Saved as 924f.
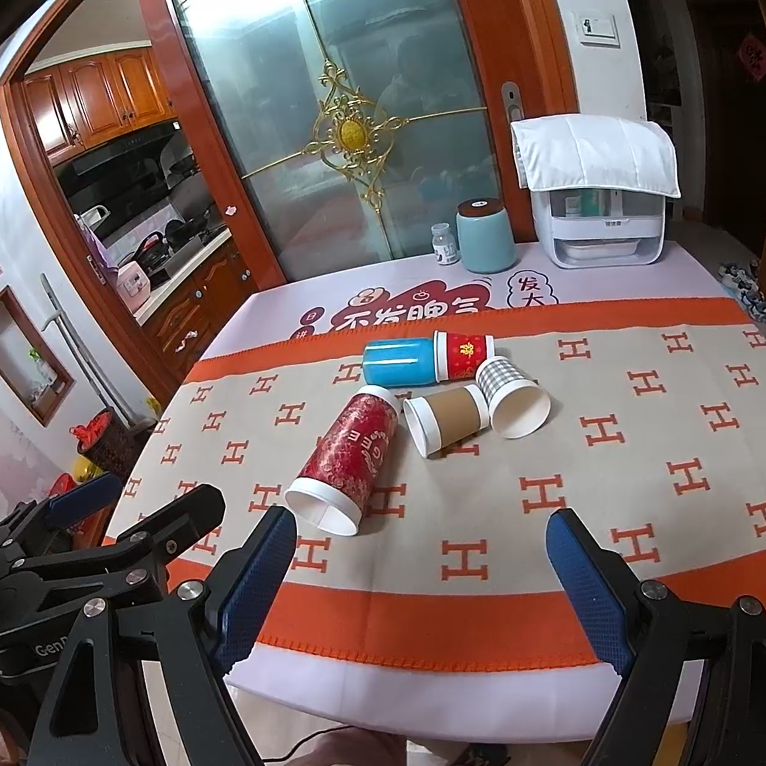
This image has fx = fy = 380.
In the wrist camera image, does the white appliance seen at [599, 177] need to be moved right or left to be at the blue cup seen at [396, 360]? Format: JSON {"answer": "left"}
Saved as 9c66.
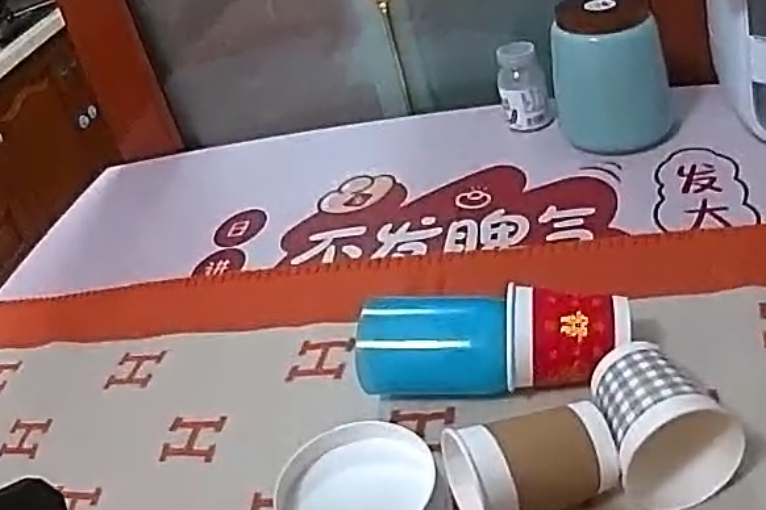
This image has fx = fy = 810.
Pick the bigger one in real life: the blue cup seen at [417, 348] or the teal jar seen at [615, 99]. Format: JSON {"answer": "teal jar"}
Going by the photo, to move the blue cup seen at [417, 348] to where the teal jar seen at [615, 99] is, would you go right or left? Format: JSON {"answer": "right"}
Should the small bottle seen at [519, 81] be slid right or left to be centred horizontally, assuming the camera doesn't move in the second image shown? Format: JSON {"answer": "left"}
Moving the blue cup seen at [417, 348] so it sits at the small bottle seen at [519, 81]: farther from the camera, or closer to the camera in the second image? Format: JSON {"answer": "farther"}
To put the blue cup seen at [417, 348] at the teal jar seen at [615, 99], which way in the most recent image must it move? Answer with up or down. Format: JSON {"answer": "up"}
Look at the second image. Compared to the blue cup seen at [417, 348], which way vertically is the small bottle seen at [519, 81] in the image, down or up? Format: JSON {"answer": "up"}
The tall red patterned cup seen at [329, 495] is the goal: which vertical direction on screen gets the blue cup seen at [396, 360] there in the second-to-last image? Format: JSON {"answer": "down"}
